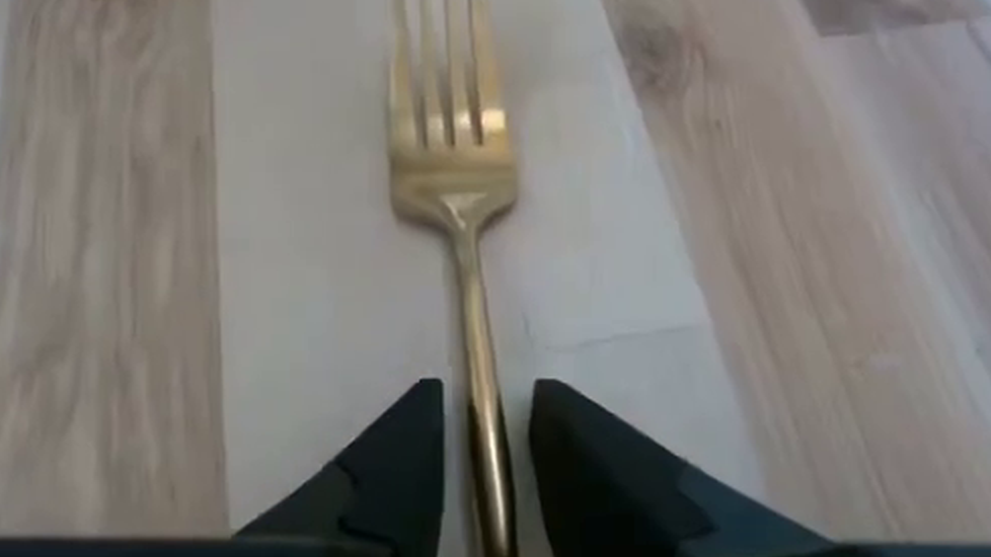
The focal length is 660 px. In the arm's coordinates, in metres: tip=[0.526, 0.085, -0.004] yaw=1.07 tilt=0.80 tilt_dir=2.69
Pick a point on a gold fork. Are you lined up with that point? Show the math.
Gold fork: at (459, 132)
Where the gripper would land if lowered straight down: (495, 406)
Offset right in the image: about -0.006 m
Offset up in the image: about 0.046 m
Image right, in the arm's axes = (cos(yaw), sin(yaw)) = (cos(1.07), sin(1.07)) = (0.480, 0.877)
Image up, in the arm's axes = (-sin(yaw), cos(yaw)) = (-0.877, 0.480)
Move = offset right * image right + offset up * image up = -0.006 * (0.480, 0.877) + 0.046 * (-0.877, 0.480) = (-0.043, 0.017) m
Target = tip + move = (0.526, 0.085) + (-0.043, 0.017) = (0.483, 0.102) m
Distance to move = sqrt((-0.043)^2 + 0.017^2) = 0.046 m
Lined up (within 0.02 m)? 0.046 >= 0.02, so no
